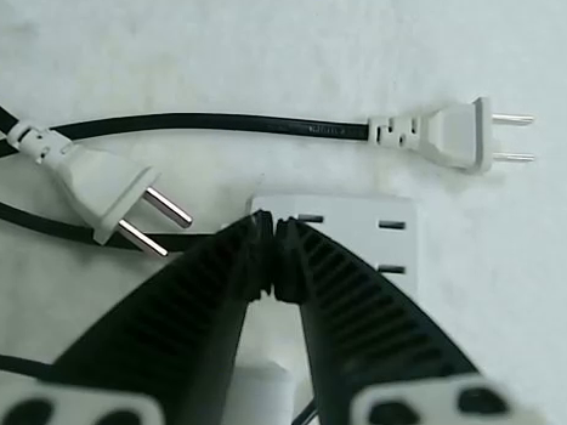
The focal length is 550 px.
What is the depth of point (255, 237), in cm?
12.4
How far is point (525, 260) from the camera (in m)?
0.178
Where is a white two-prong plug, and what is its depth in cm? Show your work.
Position in the image: (101, 182)
Edges: (84, 220), (109, 153)
Apparent size = sqrt((109 - 84)^2 + (220 - 153)^2) = 72 px
Real size: about 1.9 cm
Depth = focal length * real size / apparent size = 550 * 1.9 / 72 = 14.5 cm
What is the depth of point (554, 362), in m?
0.170
